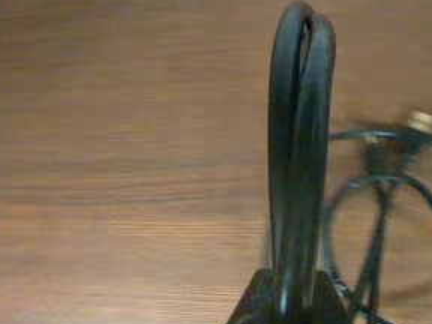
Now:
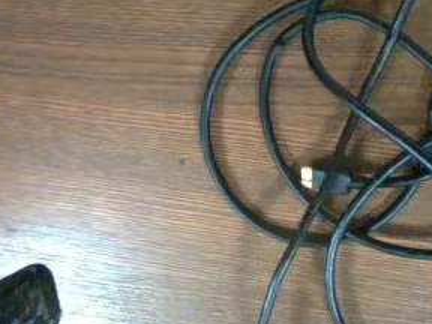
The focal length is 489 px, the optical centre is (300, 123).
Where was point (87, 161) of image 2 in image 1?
[140, 269]
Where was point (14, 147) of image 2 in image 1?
[80, 265]
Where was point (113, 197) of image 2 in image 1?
[162, 298]
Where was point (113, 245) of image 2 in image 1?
out of view
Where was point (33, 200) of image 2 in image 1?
[96, 308]
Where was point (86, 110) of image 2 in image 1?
[139, 227]
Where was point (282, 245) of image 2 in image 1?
out of view
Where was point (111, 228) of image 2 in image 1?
out of view
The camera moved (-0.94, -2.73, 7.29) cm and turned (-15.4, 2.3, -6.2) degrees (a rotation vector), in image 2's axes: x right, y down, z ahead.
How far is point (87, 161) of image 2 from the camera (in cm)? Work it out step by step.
In image 1: (140, 269)
Lens distortion: small
With the camera's turn undone = (140, 269) rotated by (15.4, -2.3, 6.2) degrees = (117, 116)
Disparity in y = 116 - 161 = -45 px
Pixels from centre = 116 - 123 = -7 px
Depth = (focal length * move down - pixels from centre * move ahead) / disparity = (489 * (-2.73) - (-7) * 7.29) / (-45) = (-1334.97 - (-51.03)) / (-45) = -1283.94 / (-45) = 28.5 cm
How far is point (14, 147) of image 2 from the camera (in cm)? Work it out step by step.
In image 1: (80, 265)
Lens distortion: small
With the camera's turn undone = (80, 265) rotated by (15.4, -2.3, 6.2) degrees = (57, 106)
Disparity in x = 57 - 14 = 43 px
Pixels from centre = 57 - 300 = -243 px
Depth = (focal length * move right - pixels from centre * move ahead) / disparity = (489 * (-0.94) - (-243) * 7.29) / 43 = (-459.66 - (-1771.47)) / 43 = 1311.81 / 43 = 30.5 cm
